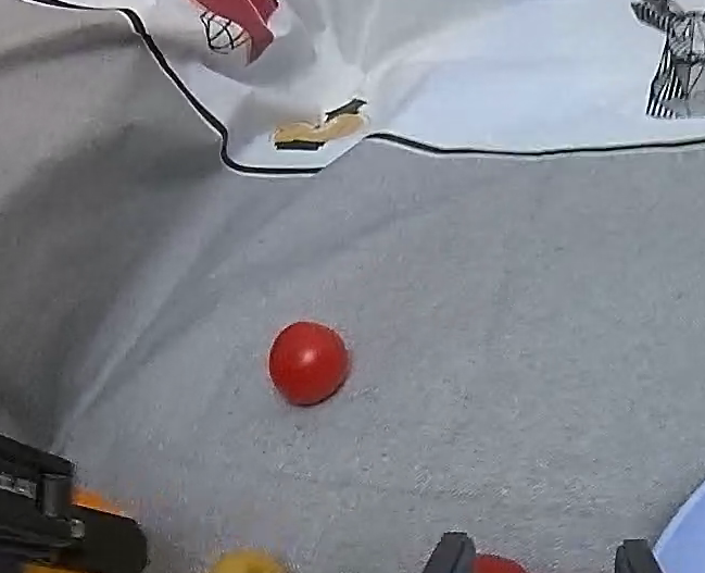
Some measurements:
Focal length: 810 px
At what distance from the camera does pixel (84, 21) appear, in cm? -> 39.5 centimetres
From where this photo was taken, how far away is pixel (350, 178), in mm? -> 433 millimetres
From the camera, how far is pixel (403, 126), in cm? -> 44.9 centimetres
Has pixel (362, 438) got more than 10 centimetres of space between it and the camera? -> Yes
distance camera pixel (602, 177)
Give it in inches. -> 14.9 inches
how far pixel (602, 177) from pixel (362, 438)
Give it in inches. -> 6.9 inches
